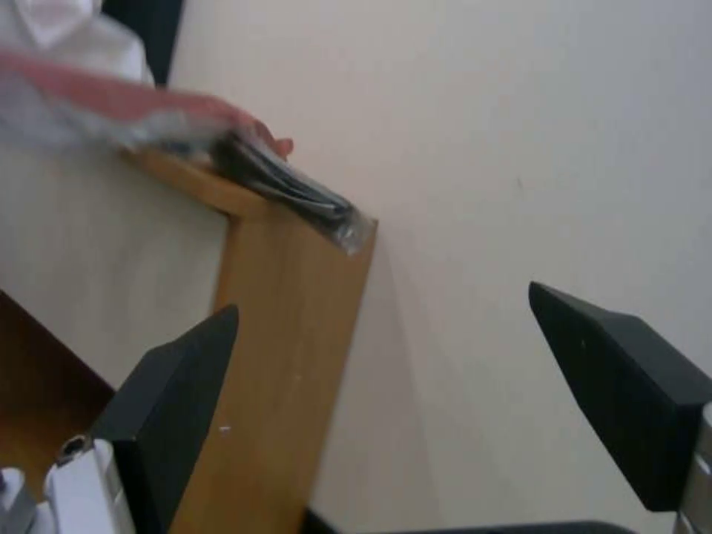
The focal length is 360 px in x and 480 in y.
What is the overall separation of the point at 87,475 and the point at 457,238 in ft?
1.672

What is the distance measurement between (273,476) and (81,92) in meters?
0.353

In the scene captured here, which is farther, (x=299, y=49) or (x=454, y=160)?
(x=299, y=49)

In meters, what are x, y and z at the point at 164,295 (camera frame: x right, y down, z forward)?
(-0.160, 0.016, 0.298)

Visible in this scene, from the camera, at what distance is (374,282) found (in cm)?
58.0

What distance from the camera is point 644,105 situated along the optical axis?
44.1 centimetres

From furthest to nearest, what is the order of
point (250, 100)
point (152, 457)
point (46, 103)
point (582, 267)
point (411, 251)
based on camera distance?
1. point (250, 100)
2. point (411, 251)
3. point (582, 267)
4. point (46, 103)
5. point (152, 457)

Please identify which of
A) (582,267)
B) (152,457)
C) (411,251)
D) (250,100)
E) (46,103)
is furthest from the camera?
(250,100)

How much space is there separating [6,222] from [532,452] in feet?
2.200

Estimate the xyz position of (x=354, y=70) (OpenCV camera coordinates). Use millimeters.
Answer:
(-5, -240, 578)

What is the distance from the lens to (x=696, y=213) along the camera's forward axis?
427mm

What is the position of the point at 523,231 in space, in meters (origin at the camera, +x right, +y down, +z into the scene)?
(0.230, -0.039, 0.498)

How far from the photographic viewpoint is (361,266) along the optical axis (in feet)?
1.782

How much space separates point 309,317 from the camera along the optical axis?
16.33 inches

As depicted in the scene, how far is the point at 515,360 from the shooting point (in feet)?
1.671

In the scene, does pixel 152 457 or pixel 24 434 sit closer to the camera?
pixel 152 457

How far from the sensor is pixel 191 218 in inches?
11.07

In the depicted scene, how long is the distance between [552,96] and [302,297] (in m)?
0.385

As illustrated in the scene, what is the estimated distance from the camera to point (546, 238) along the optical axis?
0.488m

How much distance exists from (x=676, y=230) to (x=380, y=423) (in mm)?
446

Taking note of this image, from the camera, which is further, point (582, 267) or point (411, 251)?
point (411, 251)

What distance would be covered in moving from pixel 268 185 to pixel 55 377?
0.500 meters

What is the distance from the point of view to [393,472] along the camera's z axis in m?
0.586
